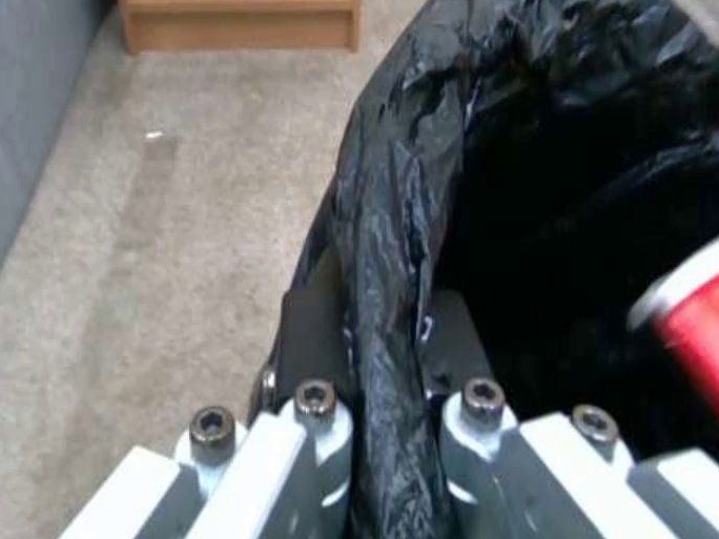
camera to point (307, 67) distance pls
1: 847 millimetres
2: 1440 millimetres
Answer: 1: 847 millimetres
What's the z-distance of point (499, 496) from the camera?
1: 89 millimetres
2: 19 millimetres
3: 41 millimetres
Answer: 1: 89 millimetres
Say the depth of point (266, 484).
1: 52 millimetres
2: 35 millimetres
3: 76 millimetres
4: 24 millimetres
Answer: 3: 76 millimetres
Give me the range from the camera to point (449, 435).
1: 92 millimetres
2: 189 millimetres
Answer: 1: 92 millimetres
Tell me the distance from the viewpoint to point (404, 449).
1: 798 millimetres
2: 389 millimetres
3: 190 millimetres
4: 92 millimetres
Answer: 4: 92 millimetres
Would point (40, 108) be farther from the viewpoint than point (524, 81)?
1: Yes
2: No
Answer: 1: Yes
